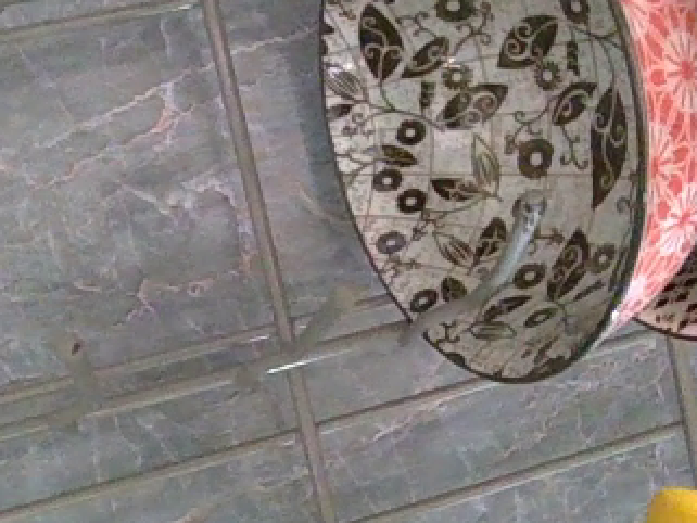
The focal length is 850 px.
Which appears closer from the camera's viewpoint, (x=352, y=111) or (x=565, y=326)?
(x=565, y=326)

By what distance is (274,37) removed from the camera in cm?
24.9

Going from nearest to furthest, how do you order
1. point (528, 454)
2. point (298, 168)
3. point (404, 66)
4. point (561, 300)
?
point (561, 300) → point (404, 66) → point (298, 168) → point (528, 454)

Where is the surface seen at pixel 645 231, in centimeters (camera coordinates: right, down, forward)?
(4.9, -0.5, 14.2)

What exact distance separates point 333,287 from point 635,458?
0.117 meters

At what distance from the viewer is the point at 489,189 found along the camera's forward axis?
0.770ft

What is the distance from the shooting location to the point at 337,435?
0.860 ft

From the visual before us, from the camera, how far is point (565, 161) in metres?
0.222

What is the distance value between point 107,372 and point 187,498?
45 millimetres

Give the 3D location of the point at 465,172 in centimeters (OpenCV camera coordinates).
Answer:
(3.2, -2.5, 23.7)

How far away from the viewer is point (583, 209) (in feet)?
0.709

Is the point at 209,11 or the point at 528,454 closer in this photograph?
the point at 209,11

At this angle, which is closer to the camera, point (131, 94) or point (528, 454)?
point (131, 94)

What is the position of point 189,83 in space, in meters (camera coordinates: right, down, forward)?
(-0.047, -0.052, 0.245)

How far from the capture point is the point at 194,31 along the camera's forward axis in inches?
9.60

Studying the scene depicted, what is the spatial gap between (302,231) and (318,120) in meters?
0.034

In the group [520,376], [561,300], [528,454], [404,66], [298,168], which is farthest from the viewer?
[528,454]

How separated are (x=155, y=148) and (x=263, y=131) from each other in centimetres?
3.2

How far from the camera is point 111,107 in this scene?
0.787 ft

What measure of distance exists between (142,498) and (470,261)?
118mm

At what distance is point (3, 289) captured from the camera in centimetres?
23.6

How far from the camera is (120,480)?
0.246 m

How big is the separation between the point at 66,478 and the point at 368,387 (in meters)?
0.092
